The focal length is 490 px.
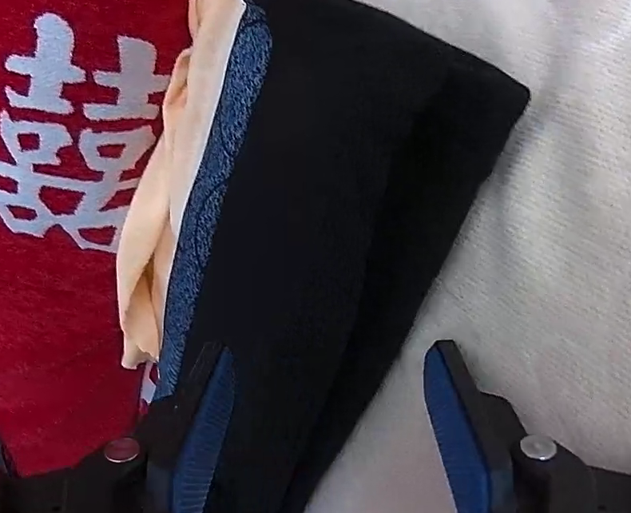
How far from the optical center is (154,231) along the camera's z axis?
0.380 metres

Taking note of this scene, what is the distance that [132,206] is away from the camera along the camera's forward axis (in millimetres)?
375

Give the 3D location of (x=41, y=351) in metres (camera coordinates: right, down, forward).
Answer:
(-0.289, 0.103, 0.458)

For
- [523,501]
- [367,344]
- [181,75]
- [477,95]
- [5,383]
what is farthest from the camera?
[5,383]

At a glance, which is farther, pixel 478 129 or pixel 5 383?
pixel 5 383

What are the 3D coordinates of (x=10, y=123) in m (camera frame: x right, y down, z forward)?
(-0.229, -0.096, 0.308)

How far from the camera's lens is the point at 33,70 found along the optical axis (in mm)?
290

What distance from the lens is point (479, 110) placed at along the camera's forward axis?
10.8 centimetres

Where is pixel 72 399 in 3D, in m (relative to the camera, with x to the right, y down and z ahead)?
(-0.291, 0.173, 0.522)

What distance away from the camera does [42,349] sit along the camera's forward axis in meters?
0.457

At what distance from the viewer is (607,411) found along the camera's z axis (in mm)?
89

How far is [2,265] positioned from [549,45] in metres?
0.450

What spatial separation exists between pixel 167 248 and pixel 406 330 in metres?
0.290

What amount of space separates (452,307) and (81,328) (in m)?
0.424

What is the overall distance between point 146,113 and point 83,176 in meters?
0.070

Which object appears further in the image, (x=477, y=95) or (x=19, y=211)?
(x=19, y=211)

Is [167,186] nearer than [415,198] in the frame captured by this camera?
No

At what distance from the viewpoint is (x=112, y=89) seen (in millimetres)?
317

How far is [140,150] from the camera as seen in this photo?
0.357 metres

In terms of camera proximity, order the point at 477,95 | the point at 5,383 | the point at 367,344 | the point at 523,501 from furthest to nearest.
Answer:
the point at 5,383
the point at 367,344
the point at 477,95
the point at 523,501

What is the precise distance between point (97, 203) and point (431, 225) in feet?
1.041

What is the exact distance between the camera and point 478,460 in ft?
0.264

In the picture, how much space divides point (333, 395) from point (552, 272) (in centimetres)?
8.5
